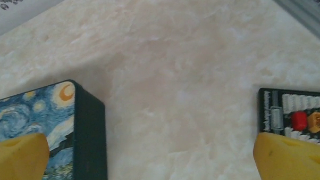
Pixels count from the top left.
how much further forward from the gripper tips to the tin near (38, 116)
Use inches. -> Roughly 4.7 in.
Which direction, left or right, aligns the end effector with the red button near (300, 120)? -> Right.
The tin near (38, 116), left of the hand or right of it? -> Left.
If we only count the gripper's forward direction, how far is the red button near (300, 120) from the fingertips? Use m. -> Roughly 0.094 m.
